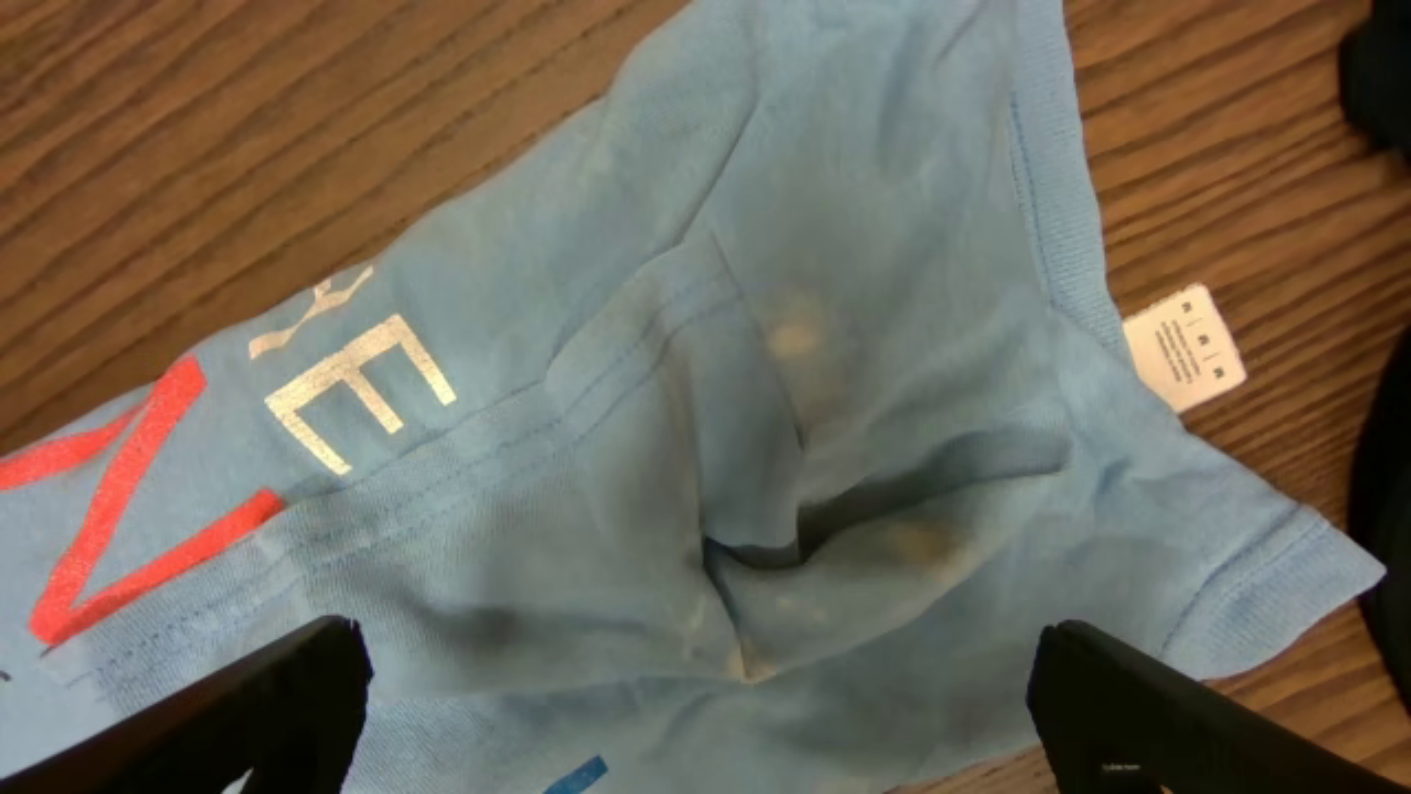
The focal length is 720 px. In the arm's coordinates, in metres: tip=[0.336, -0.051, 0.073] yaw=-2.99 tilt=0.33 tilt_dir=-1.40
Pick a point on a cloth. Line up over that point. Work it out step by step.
Cloth: pixel (702, 451)
Spot straight below the gripper: (701, 525)
Error right in the picture ≈ 0.000 m
Error up in the picture ≈ 0.016 m
Picture right, in the arm's axes = (cos(yaw), sin(yaw)) = (cos(-2.99), sin(-2.99)) = (-0.989, -0.151)
Picture up, in the arm's axes = (-sin(yaw), cos(yaw)) = (0.151, -0.989)
Move = error right × picture right + error up × picture up = 0.000 × (-0.989, -0.151) + 0.016 × (0.151, -0.989) = (0.002, -0.016) m
Target = tip + move = (0.336, -0.051) + (0.002, -0.016) = (0.338, -0.067) m
Length of the move = √(0.002² + (-0.016)²) = 0.016 m
Lined up to begin with (within 0.02 m)? 0.016 < 0.02, so yes
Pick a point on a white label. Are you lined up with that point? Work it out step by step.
White label: pixel (1178, 334)
Spot straight below the gripper: (701, 525)
Error right in the picture ≈ 0.114 m
Error up in the picture ≈ 0.042 m
Picture right, in the arm's axes = (cos(yaw), sin(yaw)) = (cos(-2.99), sin(-2.99)) = (-0.989, -0.151)
Picture up, in the arm's axes = (-sin(yaw), cos(yaw)) = (0.151, -0.989)
Move = error right × picture right + error up × picture up = 0.114 × (-0.989, -0.151) + 0.042 × (0.151, -0.989) = (-0.106, -0.059) m
Target = tip + move = (0.336, -0.051) + (-0.106, -0.059) = (0.230, -0.110) m
Length of the move = √((-0.106)² + (-0.059)²) = 0.121 m
Lined up (within 0.02 m)? 0.121 ≥ 0.02, so no
